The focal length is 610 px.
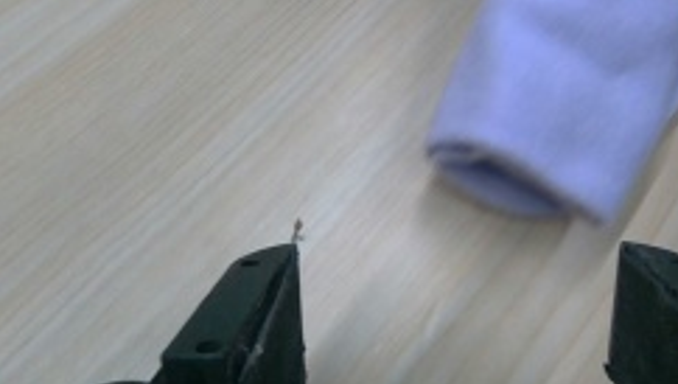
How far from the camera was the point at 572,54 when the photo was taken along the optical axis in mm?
118

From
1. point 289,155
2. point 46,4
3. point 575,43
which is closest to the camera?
point 575,43

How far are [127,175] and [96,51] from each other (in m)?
0.037

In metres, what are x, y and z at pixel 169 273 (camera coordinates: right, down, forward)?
(-0.035, 0.017, 0.132)

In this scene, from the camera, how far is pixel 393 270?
0.131m

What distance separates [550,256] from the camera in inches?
5.21

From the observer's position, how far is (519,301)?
127mm

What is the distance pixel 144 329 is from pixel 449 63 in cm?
9.7

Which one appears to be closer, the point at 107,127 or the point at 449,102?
the point at 449,102

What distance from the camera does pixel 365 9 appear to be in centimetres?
16.7

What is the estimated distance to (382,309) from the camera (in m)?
0.127

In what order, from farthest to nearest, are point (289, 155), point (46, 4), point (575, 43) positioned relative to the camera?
point (46, 4)
point (289, 155)
point (575, 43)

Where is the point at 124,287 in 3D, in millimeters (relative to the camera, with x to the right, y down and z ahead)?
(-44, 20, 130)

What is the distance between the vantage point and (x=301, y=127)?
149 millimetres

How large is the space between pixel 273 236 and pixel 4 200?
0.058 m

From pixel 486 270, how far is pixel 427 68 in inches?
2.22

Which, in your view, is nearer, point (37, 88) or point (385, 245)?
point (385, 245)

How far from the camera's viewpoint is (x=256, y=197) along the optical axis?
0.140 m

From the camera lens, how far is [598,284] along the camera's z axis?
0.129m

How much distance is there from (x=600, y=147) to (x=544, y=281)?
0.105 ft

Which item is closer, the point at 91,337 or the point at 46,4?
the point at 91,337

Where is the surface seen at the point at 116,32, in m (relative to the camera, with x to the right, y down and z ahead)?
(-0.055, -0.039, 0.163)

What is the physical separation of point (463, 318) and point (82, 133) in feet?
0.315
